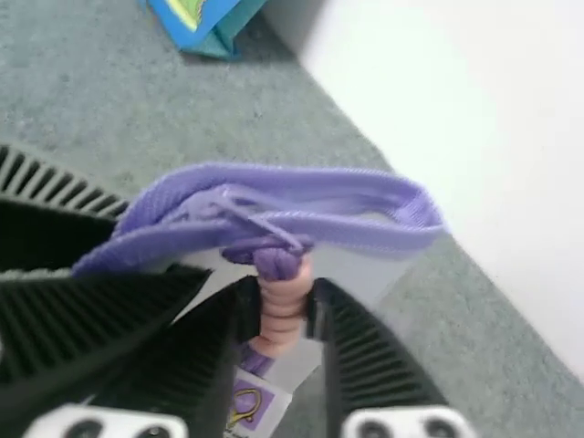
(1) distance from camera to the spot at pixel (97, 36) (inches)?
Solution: about 18.5 inches
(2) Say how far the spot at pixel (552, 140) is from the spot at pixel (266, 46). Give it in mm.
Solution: about 387 millimeters
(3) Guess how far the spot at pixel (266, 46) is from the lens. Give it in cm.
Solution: about 58.5 centimeters
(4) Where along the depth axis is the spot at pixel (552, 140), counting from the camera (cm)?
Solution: about 37.9 centimeters
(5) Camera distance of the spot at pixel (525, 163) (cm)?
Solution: about 40.1 centimeters
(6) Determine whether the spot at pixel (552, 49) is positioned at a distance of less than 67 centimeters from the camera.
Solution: yes
